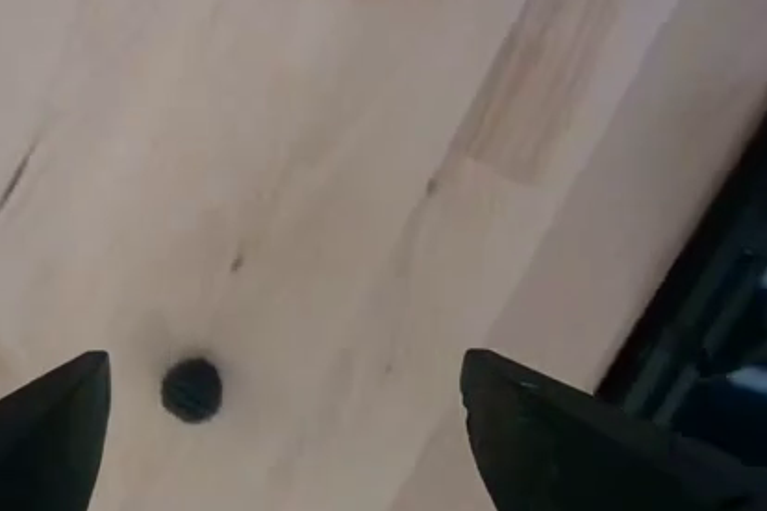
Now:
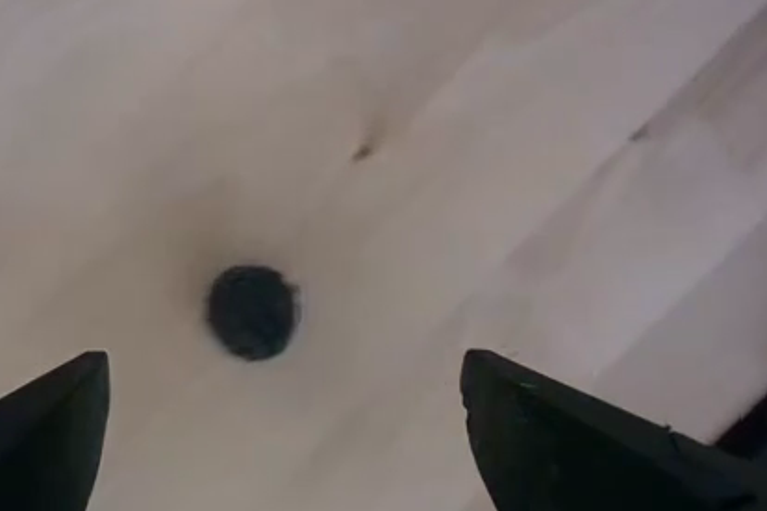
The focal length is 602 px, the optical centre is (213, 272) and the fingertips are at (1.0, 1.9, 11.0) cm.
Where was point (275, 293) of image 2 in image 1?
[204, 373]
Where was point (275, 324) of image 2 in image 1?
[208, 395]
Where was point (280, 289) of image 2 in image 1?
[208, 369]
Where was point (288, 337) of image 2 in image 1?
[220, 403]
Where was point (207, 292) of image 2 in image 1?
[161, 386]
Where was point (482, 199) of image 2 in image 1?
[330, 269]
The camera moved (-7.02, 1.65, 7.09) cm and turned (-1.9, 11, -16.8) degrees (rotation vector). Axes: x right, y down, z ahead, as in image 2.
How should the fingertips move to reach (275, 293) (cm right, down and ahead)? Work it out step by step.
Match in image 1: (204, 373)
Lens distortion: small
Corrected for the turn = (204, 373) rotated by (1.9, -11, 16.8) degrees = (62, 331)
Shift in x = 62 - 275 = -213 px
Pixels from centre = 62 - 213 = -151 px
Depth = (focal length * move right - pixels from centre * move ahead) / shift = (602 * (-7.02) - (-151) * 7.09) / (-213) = (-4226.04 - (-1070.59)) / (-213) = -3155.45 / (-213) = 14.8 cm
Right of the camera = (x - centre x) * depth / focal length = (275 - 213) * 14.8 / 602 = 1.5 cm
Down from the camera = (y - centre y) * depth / focal length = (293 - 272) * 14.8 / 602 = 0.5 cm
Offset = (right, down, depth) - fingertips = (1.5, 0.5, 14.8) - (1.0, 1.9, 11.0) = (0.5, -1.4, 3.8) cm
Would the fingertips close on that exact spot? no
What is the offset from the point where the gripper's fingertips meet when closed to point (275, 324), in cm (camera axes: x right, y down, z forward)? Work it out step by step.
Match in image 1: (208, 395)
Lens distortion: small
Corrected for the turn = (208, 395) rotated by (1.9, -11, 16.8) degrees = (59, 354)
Shift in x = 59 - 275 = -216 px
Pixels from centre = 59 - 213 = -154 px
Depth = (focal length * move right - pixels from centre * move ahead) / shift = (602 * (-7.02) - (-154) * 7.09) / (-216) = (-4226.04 - (-1091.86)) / (-216) = -3134.18 / (-216) = 14.5 cm
Right of the camera = (x - centre x) * depth / focal length = (275 - 213) * 14.5 / 602 = 1.5 cm
Down from the camera = (y - centre y) * depth / focal length = (324 - 272) * 14.5 / 602 = 1.3 cm
Offset = (right, down, depth) - fingertips = (1.5, 1.3, 14.5) - (1.0, 1.9, 11.0) = (0.5, -0.6, 3.5) cm
Would the fingertips close on that exact spot? no
